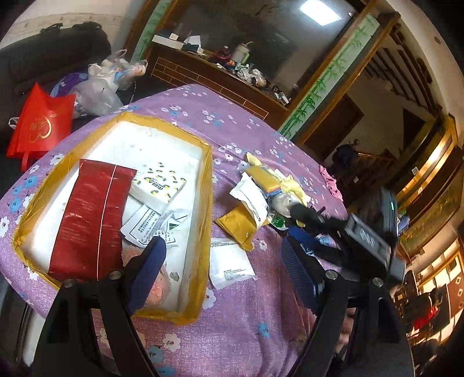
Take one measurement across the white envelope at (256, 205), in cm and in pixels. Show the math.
Real span ≈ 7.3 cm
Opposite edges: (238, 182), (266, 218)
Apparent span = √((266 − 238)² + (218 − 182)²) = 46 px
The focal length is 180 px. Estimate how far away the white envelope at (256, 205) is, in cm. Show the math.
Depth = focal length × real span / apparent span = 180 × 7.3 / 46 = 28.6 cm
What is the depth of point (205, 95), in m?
0.631
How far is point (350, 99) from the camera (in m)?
2.873
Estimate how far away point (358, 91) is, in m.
2.664
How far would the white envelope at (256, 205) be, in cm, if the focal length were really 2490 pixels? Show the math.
Depth = focal length × real span / apparent span = 2490 × 7.3 / 46 = 395.2 cm
